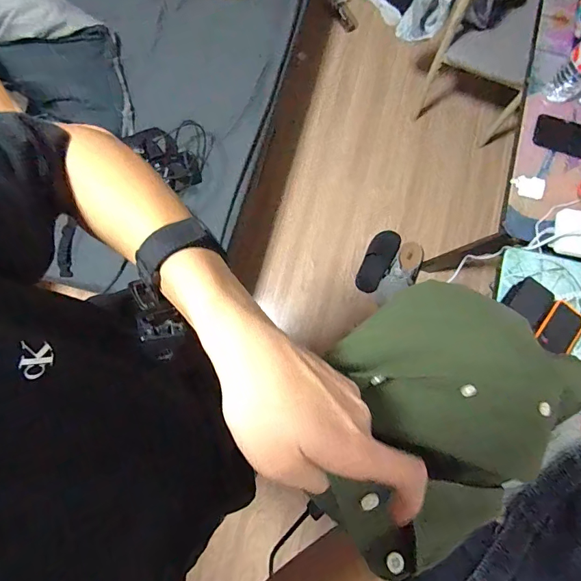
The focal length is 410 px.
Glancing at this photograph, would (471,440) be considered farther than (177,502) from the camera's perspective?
No

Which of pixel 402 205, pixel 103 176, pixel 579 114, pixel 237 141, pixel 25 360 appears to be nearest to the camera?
pixel 25 360

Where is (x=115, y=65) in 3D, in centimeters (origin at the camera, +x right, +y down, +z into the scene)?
(-51.6, -66.6, 118.5)

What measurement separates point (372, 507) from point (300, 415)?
8.3cm

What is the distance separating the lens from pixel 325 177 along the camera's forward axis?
5.366 feet

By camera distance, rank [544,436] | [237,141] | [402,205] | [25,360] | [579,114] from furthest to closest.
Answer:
[402,205]
[237,141]
[579,114]
[544,436]
[25,360]

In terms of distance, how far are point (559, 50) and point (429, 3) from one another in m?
0.435

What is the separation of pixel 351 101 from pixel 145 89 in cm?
81.4

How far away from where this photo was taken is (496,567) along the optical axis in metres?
0.718

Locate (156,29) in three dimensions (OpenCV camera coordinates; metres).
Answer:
(-0.426, -0.832, 1.269)

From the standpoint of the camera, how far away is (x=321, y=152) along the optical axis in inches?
65.29

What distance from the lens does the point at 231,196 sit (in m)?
1.222

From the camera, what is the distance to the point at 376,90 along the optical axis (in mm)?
1636

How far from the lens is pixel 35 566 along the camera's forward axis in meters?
0.245

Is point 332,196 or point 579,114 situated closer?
point 579,114

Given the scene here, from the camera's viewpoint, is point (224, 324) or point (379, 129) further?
point (379, 129)

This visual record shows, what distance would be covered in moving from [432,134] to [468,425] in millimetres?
1627

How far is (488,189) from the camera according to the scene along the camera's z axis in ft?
5.211

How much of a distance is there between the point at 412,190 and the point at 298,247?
0.482 metres

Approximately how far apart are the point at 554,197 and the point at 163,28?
1226 mm

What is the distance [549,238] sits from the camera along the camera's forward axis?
810 millimetres

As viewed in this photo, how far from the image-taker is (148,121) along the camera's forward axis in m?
1.278

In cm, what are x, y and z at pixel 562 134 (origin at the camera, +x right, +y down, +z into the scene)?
(58.6, -33.6, 84.7)
